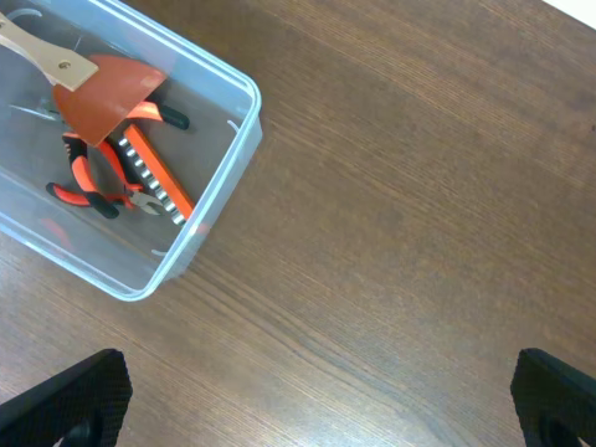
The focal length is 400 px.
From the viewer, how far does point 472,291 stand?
1.239 ft

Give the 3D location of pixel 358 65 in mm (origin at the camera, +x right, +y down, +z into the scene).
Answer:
(60, -156, 394)

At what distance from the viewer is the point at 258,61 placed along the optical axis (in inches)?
15.70

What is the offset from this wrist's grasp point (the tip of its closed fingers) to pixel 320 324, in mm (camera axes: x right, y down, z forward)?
(18, 61, 287)

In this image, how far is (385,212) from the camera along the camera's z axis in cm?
38.5

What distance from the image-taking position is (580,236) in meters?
0.376

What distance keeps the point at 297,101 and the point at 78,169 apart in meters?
0.211

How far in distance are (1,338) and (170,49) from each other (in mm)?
319

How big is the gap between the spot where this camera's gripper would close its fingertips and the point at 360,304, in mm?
295

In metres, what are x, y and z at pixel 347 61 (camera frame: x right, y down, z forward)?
(0.049, -0.160, 0.395)

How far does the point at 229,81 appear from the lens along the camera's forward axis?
301mm

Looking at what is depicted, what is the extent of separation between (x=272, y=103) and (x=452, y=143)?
18.0cm

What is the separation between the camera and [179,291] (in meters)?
0.390

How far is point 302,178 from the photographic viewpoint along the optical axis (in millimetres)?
391

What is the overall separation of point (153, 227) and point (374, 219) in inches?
8.38

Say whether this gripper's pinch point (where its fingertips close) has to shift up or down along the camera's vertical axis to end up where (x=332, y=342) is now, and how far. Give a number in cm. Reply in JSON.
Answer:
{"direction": "down", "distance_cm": 7.8}

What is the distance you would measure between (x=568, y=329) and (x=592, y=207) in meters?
0.120

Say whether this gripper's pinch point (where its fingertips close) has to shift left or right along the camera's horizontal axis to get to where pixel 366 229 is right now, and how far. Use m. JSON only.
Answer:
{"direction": "right", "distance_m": 0.063}

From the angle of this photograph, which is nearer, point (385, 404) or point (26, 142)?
point (385, 404)

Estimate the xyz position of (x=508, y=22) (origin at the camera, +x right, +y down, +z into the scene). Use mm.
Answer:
(211, -201, 390)

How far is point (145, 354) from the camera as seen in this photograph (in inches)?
15.31

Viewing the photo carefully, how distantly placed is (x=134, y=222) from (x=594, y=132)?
18.03 inches

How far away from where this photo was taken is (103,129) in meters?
0.368
